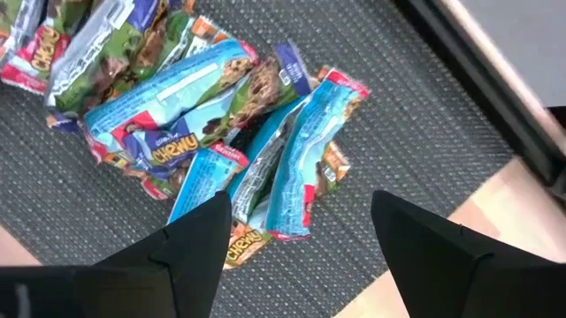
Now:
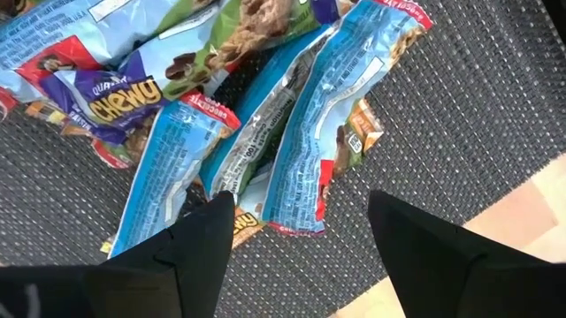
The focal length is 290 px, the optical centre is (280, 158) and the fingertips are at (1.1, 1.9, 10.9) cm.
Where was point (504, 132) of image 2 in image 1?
[442, 164]
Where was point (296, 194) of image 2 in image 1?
[288, 207]
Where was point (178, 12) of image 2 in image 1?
[208, 94]
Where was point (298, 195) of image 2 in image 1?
[289, 208]
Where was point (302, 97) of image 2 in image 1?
[289, 142]
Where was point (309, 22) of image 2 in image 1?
[292, 95]
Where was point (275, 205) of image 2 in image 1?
[274, 217]
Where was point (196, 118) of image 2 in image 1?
[219, 159]
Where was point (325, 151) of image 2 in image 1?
[307, 178]
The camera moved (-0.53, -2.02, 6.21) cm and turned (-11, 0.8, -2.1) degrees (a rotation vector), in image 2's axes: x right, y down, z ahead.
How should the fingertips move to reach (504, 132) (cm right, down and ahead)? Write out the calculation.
Match in image 1: (442, 164)
Lens distortion: small
Corrected for the turn = (442, 164) rotated by (11, -0.8, 2.1) degrees = (439, 114)
Shift in x = 439 - 504 = -65 px
Pixels from centre = 439 - 280 = 159 px
Depth = (focal length · move right - pixels from centre · move ahead) / shift = (290 · (-0.53) - 159 · 6.21) / (-65) = (-153.7 - 987.39) / (-65) = -1141.09 / (-65) = 17.6 cm
Right of the camera ≈ 13.9 cm
Down from the camera ≈ -1.5 cm
Offset = (right, down, depth) - fingertips = (13.9, -1.5, 17.6) - (1.1, 1.9, 10.9) = (12.8, -3.4, 6.7) cm
Would the fingertips close on that exact spot? no
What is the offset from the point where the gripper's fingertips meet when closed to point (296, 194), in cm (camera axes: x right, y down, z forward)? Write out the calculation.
Match in image 1: (288, 207)
Lens distortion: small
Corrected for the turn = (288, 207) rotated by (11, -0.8, 2.1) degrees = (283, 151)
Shift in y = 151 - 194 = -43 px
Pixels from centre = 151 - 158 = -7 px
Depth = (focal length · move down - pixels from centre · move ahead) / shift = (290 · (-2.02) - (-7) · 6.21) / (-43) = (-585.8 - (-43.47)) / (-43) = -542.33 / (-43) = 12.6 cm
Right of the camera = (x - centre x) · depth / focal length = (296 - 280) · 12.6 / 290 = 0.7 cm
Down from the camera = (y - centre y) · depth / focal length = (194 - 158) · 12.6 / 290 = 1.6 cm
Offset = (right, down, depth) - fingertips = (0.7, 1.6, 12.6) - (1.1, 1.9, 10.9) = (-0.4, -0.3, 1.7) cm
Would the fingertips close on that exact spot? no
